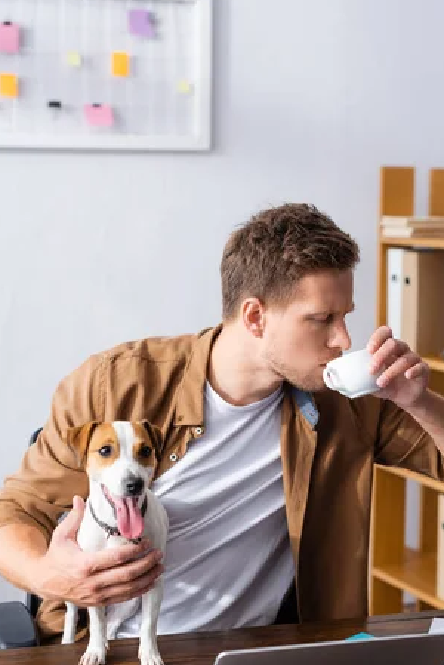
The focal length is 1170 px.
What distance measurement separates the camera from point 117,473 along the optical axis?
141cm

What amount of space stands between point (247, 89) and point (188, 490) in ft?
6.30

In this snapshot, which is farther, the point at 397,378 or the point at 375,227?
the point at 375,227

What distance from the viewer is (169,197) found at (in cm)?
345

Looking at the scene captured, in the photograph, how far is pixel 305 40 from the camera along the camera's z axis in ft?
11.7

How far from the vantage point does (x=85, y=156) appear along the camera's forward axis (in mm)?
3355

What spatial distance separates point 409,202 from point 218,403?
1840 millimetres

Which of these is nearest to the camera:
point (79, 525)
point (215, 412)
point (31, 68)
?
point (79, 525)

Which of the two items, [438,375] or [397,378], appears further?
[438,375]

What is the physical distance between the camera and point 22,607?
6.06ft

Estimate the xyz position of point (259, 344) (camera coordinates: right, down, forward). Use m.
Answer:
(0.06, 0.02, 1.89)

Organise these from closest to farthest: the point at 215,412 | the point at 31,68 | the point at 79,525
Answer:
the point at 79,525
the point at 215,412
the point at 31,68

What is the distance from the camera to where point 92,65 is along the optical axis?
3326 mm

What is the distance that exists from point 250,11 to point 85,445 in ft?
7.60

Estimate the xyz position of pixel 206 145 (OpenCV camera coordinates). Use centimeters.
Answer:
(-5, -55, 344)

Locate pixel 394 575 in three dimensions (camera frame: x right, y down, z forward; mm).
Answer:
(512, 720, 3448)

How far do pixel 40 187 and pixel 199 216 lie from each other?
479mm

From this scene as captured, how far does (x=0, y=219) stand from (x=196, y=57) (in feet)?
2.44

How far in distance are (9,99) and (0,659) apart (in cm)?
207

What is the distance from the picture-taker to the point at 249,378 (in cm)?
193

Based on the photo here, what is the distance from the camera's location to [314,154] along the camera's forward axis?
361 centimetres

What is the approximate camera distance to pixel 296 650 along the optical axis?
1199mm
